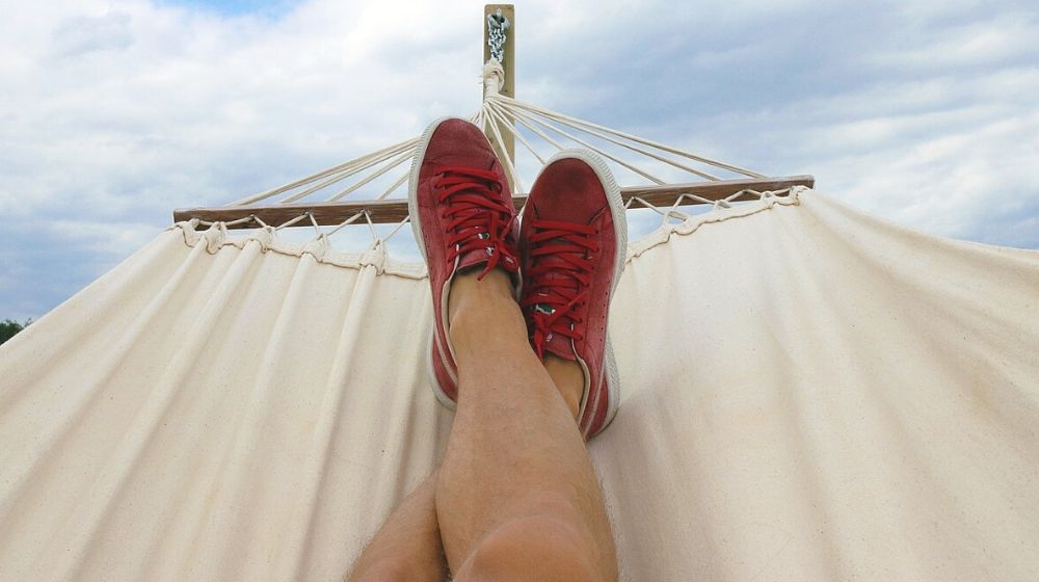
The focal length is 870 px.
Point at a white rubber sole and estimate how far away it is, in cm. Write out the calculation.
Pixel: (422, 248)
Edge pixels: (422, 132), (441, 402)
Size in the image = √((441 - 422)² + (402 - 132)²) = 271 px
True size ≈ 26.0 cm
Depth = focal length × true size / size in the image = 870 × 26.0 / 271 = 83.5 cm
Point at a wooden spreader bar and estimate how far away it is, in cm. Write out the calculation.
Pixel: (397, 207)
Edge pixels: (174, 217), (813, 181)
Size in the image = √((813 - 174)² + (217 - 181)²) = 640 px
True size ≈ 81.9 cm
Depth = focal length × true size / size in the image = 870 × 81.9 / 640 = 111.3 cm
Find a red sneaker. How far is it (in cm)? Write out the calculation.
Pixel: (457, 226)
Edge pixels: (451, 408), (463, 120)
Size in the image = √((463 - 451)² + (408 - 120)²) = 288 px
True size ≈ 26.8 cm
Depth = focal length × true size / size in the image = 870 × 26.8 / 288 = 81.0 cm
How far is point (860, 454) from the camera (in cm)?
61.0
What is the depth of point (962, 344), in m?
0.672
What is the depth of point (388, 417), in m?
0.736
